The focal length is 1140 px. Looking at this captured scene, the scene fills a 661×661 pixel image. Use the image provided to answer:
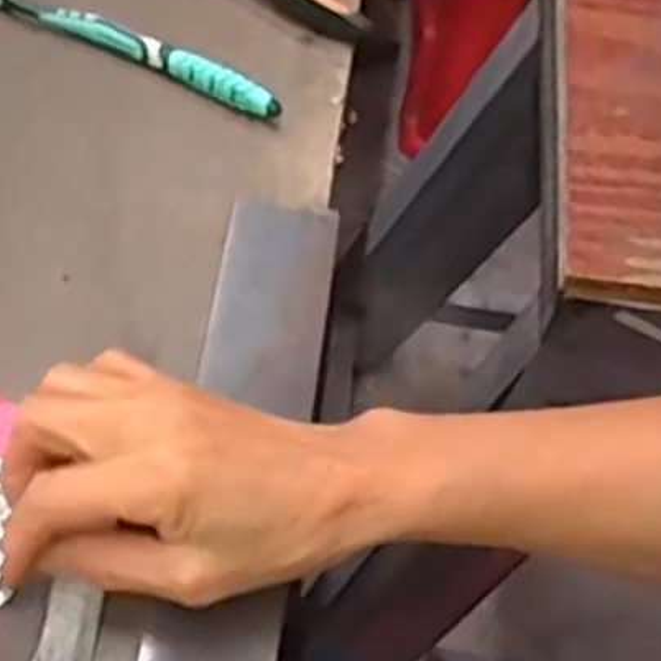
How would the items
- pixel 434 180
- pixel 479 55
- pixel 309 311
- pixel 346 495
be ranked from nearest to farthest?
pixel 346 495, pixel 309 311, pixel 434 180, pixel 479 55

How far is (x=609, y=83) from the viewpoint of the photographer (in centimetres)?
63.9

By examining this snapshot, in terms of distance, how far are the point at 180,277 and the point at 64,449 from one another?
5.22 inches

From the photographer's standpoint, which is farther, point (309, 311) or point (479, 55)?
point (479, 55)

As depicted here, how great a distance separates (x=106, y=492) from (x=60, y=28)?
0.299 meters

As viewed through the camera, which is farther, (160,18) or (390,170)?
(390,170)

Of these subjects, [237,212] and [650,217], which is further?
[650,217]

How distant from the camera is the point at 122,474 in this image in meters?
0.366

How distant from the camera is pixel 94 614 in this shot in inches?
16.18

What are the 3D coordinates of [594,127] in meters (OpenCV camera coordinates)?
(0.142, -0.110, 0.621)

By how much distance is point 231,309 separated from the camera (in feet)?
1.599

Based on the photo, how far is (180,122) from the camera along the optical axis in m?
0.550

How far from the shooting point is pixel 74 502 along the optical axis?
37.3 centimetres

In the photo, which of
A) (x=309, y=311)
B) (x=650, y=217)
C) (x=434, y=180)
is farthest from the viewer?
(x=434, y=180)

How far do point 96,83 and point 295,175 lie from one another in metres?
0.113

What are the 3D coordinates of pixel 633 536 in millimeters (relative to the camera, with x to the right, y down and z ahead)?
(108, 74, 413)

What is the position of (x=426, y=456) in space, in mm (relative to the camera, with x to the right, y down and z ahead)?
(34, 44, 407)

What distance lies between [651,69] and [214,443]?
1.290 ft

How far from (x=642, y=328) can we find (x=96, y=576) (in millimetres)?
326

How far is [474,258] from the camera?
1003mm

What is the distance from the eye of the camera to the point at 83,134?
54.5 centimetres

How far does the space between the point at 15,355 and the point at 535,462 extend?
21.9 centimetres

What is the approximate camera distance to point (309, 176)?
539 mm
